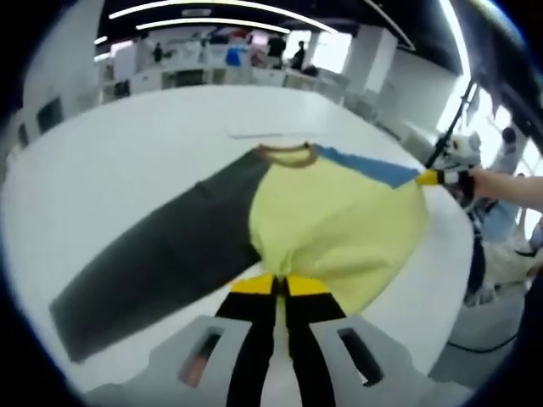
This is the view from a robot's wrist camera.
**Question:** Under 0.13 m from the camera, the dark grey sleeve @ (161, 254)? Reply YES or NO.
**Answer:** NO

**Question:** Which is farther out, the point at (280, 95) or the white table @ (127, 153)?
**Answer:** The point at (280, 95).

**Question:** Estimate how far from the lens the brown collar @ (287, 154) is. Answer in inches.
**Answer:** I'd estimate 13.9 in.

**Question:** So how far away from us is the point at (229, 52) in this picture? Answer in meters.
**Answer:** Its depth is about 1.605 m.

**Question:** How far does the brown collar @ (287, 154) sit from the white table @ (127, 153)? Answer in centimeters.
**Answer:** I get 34.1 cm.

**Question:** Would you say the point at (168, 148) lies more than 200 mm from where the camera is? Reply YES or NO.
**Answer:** YES

